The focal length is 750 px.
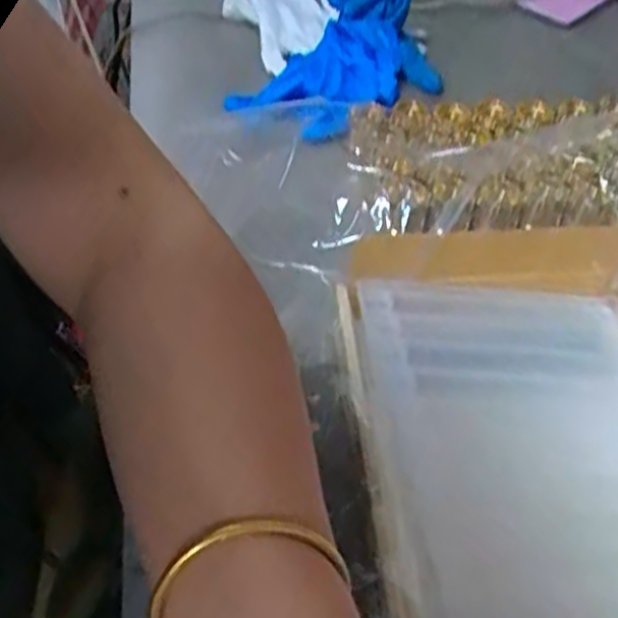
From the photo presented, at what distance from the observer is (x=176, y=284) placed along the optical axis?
272mm

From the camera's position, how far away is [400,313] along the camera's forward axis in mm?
412

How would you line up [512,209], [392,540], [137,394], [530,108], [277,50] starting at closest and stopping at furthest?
[137,394] → [392,540] → [512,209] → [530,108] → [277,50]

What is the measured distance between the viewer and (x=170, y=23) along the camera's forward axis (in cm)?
73.6

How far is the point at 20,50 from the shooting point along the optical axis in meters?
0.264

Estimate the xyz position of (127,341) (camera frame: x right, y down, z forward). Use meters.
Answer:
(-0.063, 0.011, 0.258)

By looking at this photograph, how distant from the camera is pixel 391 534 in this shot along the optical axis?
0.324 m

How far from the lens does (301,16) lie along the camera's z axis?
0.675 meters

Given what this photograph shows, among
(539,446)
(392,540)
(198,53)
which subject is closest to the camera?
(392,540)

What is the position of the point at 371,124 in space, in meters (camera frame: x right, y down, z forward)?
(0.046, -0.137, 0.565)

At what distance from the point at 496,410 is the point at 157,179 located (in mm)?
199

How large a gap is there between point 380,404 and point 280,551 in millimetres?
159

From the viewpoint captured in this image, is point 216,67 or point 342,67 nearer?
point 342,67

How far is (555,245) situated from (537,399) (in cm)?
9.9

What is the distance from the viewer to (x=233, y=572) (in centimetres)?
21.2

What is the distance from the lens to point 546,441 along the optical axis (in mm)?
356

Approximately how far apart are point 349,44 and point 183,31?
19.4 cm

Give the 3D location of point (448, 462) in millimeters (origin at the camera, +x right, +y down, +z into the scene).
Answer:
(64, 71, 342)

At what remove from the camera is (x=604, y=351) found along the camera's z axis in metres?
0.413

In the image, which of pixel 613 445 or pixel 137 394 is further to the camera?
pixel 613 445

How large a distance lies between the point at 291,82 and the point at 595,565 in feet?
1.464

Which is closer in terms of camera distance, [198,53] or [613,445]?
[613,445]

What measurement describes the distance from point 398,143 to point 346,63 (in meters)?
0.113
